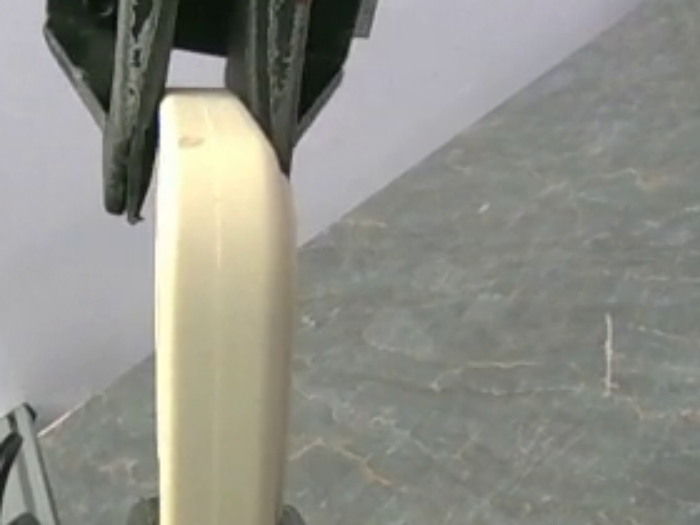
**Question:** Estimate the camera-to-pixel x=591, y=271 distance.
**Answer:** Roughly 58.9 cm from the viewpoint.

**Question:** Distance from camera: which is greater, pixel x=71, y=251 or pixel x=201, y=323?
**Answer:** Pixel x=71, y=251 is the farther one.

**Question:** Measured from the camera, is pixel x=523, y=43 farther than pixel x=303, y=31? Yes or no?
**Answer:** yes

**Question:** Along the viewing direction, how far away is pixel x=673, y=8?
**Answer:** I'd estimate 86.9 cm.

